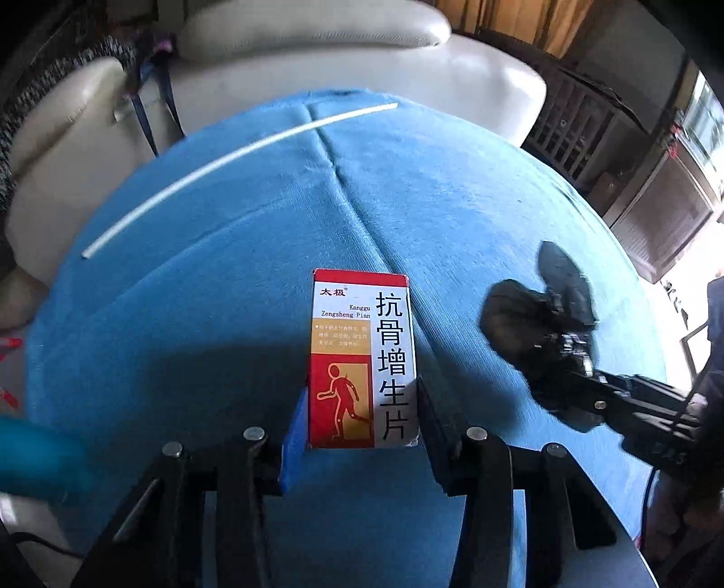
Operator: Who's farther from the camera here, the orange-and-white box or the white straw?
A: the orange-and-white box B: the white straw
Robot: B
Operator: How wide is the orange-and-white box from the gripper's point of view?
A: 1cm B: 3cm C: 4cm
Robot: C
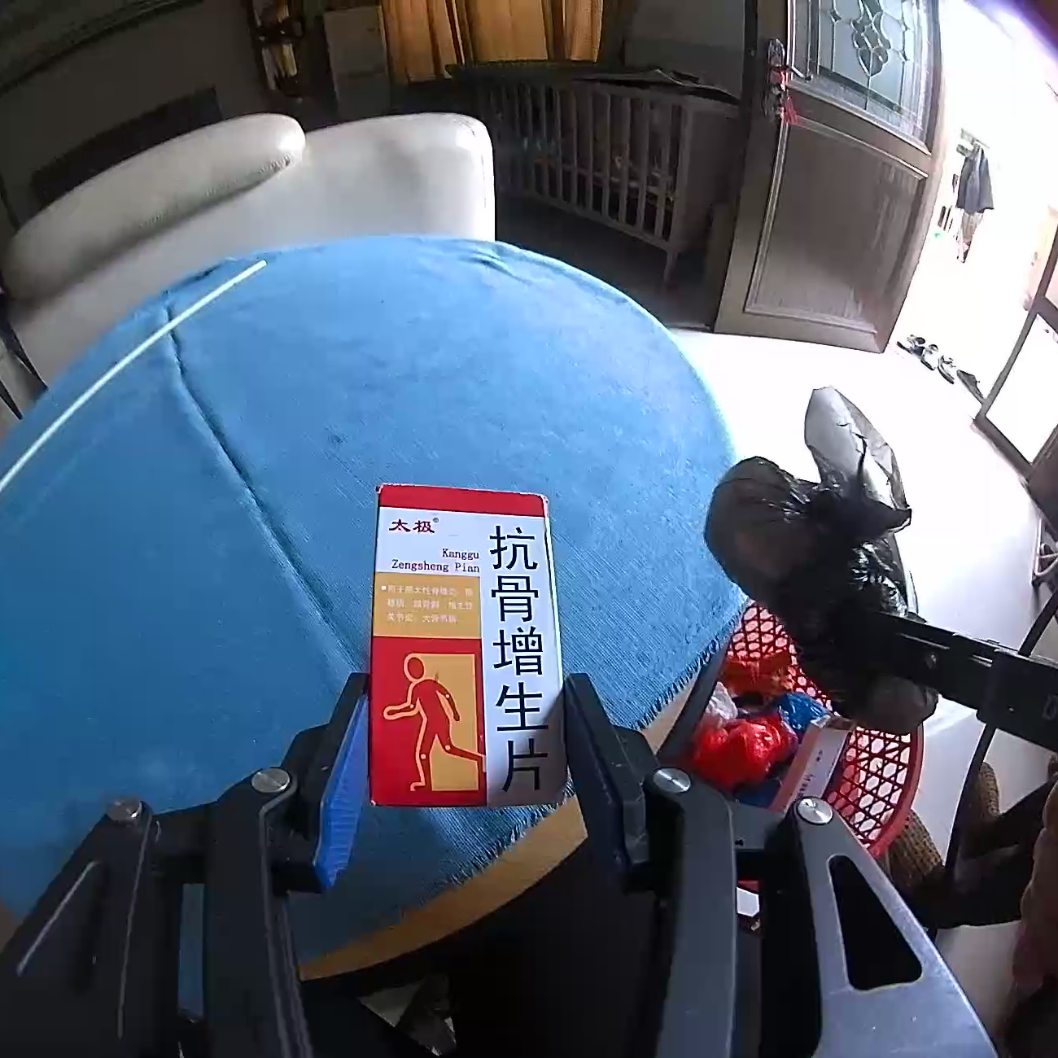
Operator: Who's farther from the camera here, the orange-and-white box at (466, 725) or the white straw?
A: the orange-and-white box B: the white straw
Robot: B
